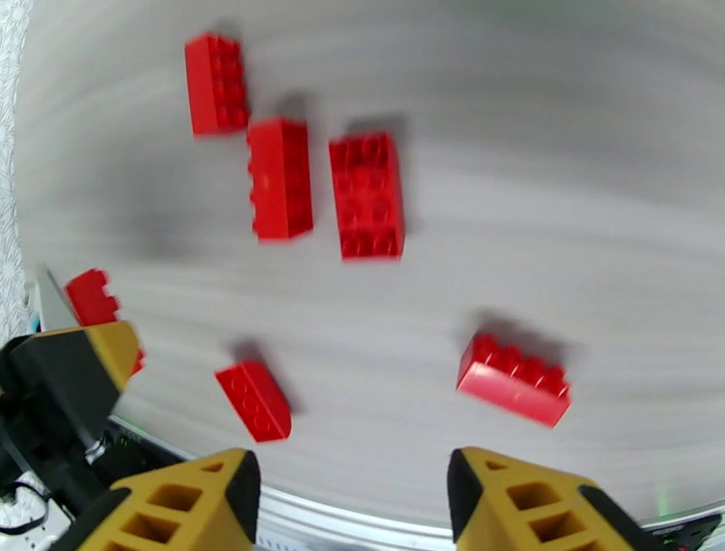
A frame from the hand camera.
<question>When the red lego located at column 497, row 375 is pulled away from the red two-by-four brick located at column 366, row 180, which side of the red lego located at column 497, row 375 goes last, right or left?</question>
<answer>Left.</answer>
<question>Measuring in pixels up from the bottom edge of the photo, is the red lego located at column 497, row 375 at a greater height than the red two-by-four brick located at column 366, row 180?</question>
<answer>No.</answer>
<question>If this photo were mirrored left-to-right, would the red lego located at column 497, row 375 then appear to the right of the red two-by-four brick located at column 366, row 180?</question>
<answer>No.</answer>
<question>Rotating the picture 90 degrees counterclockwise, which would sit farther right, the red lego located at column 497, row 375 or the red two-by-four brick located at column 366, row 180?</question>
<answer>The red lego.</answer>
